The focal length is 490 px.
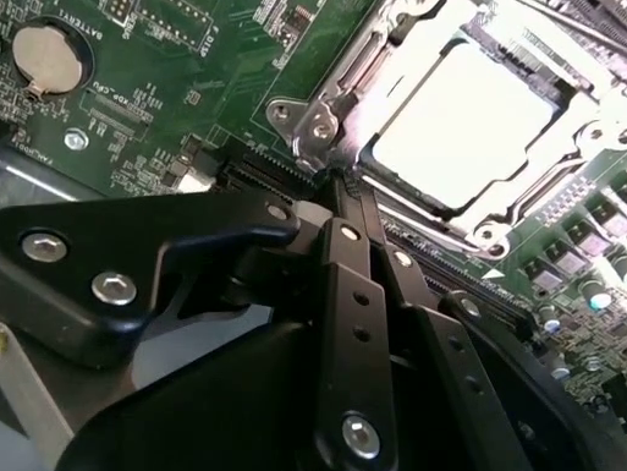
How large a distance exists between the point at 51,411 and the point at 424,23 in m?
0.12

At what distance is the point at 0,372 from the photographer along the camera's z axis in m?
0.07

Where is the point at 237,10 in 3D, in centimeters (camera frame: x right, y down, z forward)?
(-2.2, -6.4, 13.6)

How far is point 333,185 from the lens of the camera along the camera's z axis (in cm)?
14.9

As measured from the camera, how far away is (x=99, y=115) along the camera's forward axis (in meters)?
0.16

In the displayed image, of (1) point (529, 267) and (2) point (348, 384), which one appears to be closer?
(2) point (348, 384)

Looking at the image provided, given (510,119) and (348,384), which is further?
(510,119)

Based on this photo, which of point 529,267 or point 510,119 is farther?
point 529,267

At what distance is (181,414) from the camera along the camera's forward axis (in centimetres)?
6.5

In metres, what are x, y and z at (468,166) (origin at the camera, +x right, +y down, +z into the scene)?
(0.049, -0.022, 0.154)

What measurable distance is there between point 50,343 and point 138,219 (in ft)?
0.09

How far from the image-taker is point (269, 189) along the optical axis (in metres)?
0.17

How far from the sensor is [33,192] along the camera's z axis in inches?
6.37

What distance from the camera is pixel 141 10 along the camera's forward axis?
0.14 m

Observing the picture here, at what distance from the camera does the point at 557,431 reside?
0.09 meters

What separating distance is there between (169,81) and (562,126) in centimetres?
12.1

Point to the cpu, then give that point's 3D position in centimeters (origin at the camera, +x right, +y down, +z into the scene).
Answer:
[476, 113], at (4.8, -3.6, 14.3)

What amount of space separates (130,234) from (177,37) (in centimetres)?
8.1
